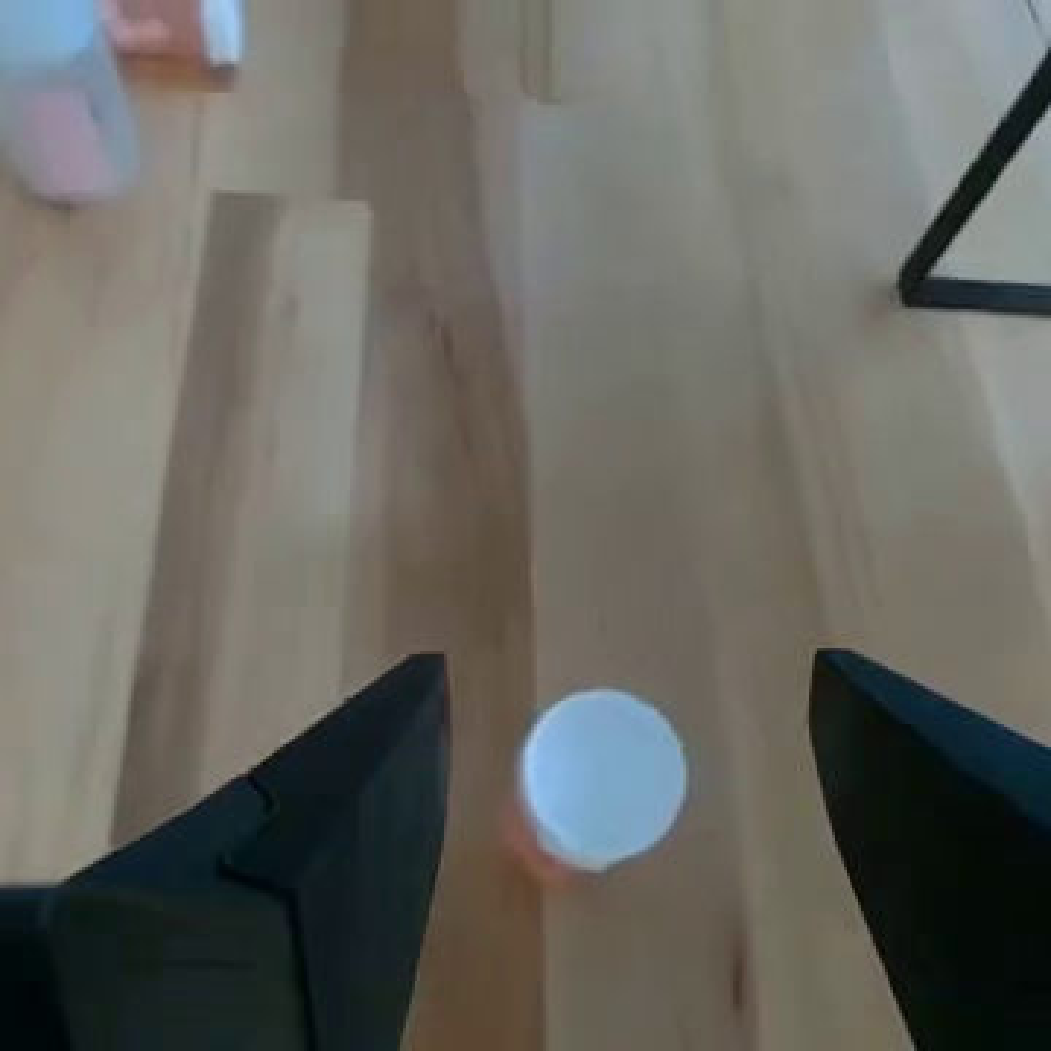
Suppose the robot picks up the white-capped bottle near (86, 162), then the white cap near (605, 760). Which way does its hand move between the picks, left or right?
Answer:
right
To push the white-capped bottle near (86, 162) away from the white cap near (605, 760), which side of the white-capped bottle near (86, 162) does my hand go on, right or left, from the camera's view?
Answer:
right
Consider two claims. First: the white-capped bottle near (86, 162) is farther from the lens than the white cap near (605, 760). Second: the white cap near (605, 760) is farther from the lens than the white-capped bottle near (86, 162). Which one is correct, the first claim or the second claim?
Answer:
the first claim
